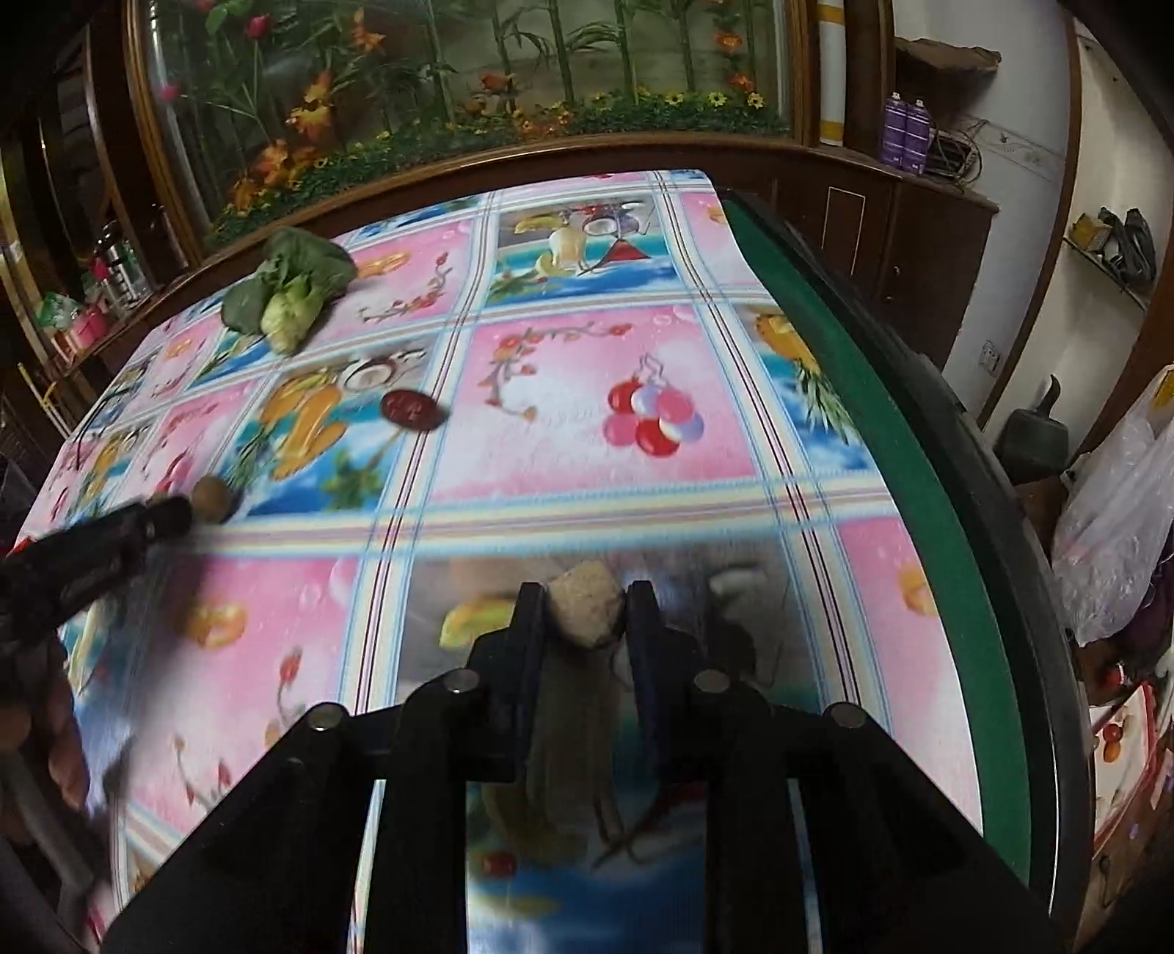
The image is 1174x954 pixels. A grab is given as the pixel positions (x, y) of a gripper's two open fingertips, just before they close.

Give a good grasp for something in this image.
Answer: [[392, 446], [432, 392]]

